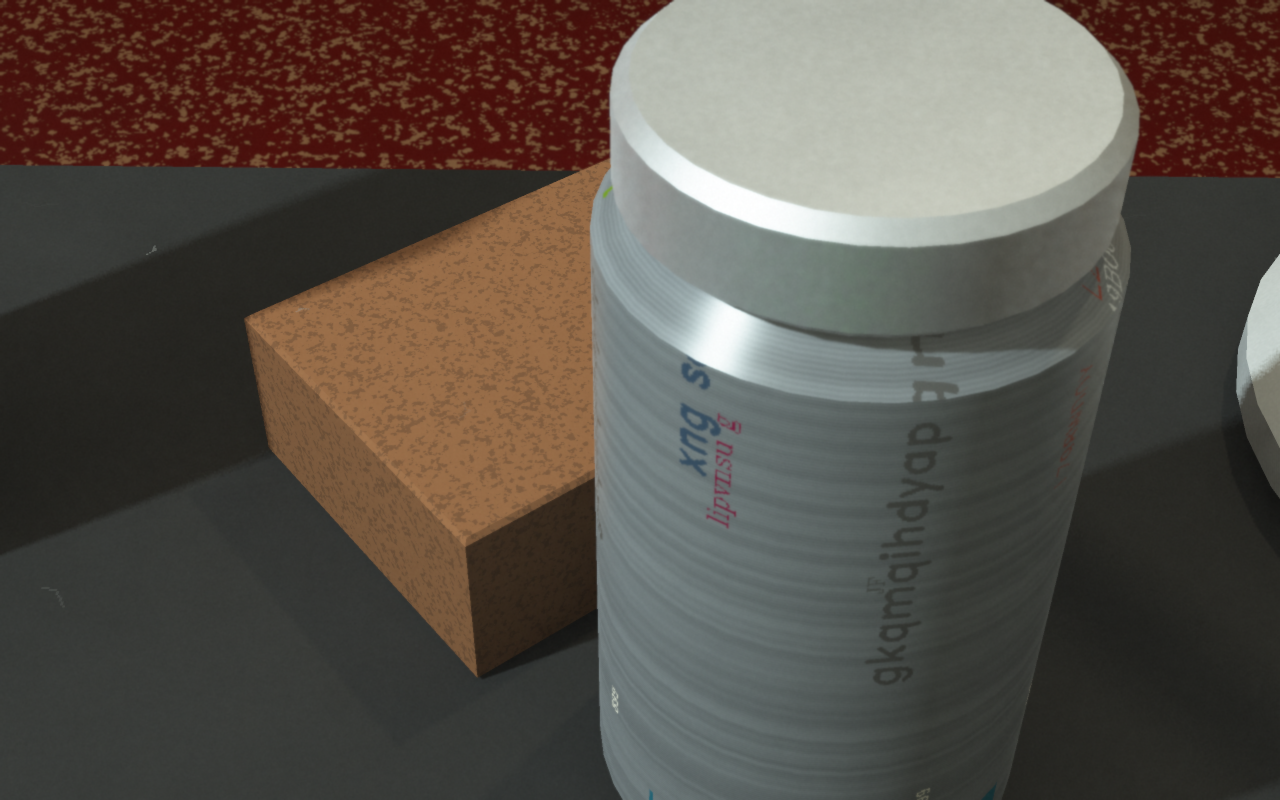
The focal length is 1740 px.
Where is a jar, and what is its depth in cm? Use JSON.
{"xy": [845, 385], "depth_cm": 17.8}
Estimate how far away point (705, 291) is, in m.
0.18
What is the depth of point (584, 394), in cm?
27.9
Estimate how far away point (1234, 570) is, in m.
0.29
